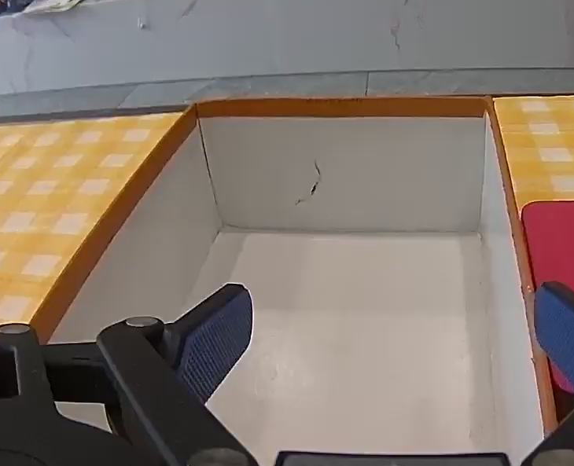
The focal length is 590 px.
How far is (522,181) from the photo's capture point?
0.479m

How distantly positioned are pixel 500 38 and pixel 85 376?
1.787m

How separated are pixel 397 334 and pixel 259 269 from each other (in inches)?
4.58

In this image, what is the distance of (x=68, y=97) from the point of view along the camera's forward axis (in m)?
1.934

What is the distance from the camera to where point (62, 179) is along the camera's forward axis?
583 mm

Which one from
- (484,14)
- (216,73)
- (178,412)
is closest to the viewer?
(178,412)

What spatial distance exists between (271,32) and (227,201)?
4.657ft

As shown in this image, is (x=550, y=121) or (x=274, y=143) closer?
(x=274, y=143)

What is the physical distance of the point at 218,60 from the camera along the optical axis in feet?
6.013

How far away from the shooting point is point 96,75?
76.23 inches

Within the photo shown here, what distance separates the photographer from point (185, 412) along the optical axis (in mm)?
78

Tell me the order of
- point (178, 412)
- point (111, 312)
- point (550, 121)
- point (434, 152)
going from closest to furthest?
point (178, 412)
point (111, 312)
point (434, 152)
point (550, 121)

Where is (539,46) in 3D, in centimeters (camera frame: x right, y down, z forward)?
(76.8, -56.7, 162.3)

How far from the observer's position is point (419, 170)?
40.5 centimetres

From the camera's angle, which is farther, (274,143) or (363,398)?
(274,143)

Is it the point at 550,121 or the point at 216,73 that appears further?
the point at 216,73

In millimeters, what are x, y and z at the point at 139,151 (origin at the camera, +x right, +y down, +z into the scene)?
(-160, -83, 614)

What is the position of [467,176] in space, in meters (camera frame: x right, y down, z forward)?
(0.127, -0.039, 0.401)

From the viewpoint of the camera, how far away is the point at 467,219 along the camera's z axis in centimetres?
42.2

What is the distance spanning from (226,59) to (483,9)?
2.703 ft

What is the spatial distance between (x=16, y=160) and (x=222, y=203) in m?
0.329

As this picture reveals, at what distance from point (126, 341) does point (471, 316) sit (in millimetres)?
305

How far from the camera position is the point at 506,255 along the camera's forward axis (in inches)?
10.52
